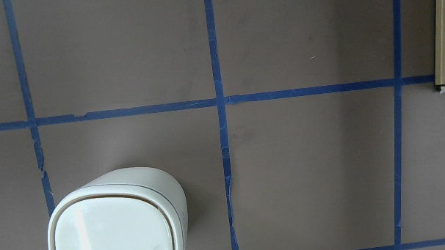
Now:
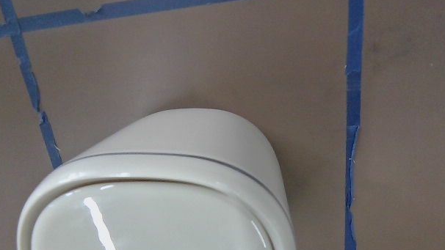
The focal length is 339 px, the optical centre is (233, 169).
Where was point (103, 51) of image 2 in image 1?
[86, 136]
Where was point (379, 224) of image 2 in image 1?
[250, 234]
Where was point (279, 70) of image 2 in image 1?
[185, 146]
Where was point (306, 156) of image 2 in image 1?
[204, 194]
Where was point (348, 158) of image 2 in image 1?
[227, 194]
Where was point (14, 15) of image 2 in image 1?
[33, 117]
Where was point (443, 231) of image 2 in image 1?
[287, 236]
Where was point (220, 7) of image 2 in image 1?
[152, 115]
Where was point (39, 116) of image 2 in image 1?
[41, 174]
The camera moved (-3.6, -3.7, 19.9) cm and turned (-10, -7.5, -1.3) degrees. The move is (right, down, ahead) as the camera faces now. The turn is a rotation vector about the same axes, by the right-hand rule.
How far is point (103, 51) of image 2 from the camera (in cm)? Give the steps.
Same point in image 1: (86, 136)
Lens distortion: small
With the camera's turn undone = (86, 136) rotated by (10, 7.5, 1.3) degrees = (134, 75)
Shift in x = 134 - 103 = 31 px
Pixels from centre = 134 - 233 = -99 px
Depth = (focal length · move right - pixels from centre · move ahead) / shift = (339 · (-3.6) - (-99) · 19.9) / 31 = (-1220.4 - (-1970.1)) / 31 = 749.7 / 31 = 24.2 cm
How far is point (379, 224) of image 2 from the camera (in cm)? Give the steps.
Same point in image 1: (250, 234)
Lens distortion: small
With the camera's turn undone = (250, 234) rotated by (10, 7.5, 1.3) degrees = (294, 175)
Shift in x = 294 - 379 = -85 px
Pixels from centre = 294 - 233 = 61 px
Depth = (focal length · move right - pixels from centre · move ahead) / shift = (339 · (-3.6) - 61 · 19.9) / (-85) = (-1220.4 - 1213.9) / (-85) = -2434.3 / (-85) = 28.6 cm
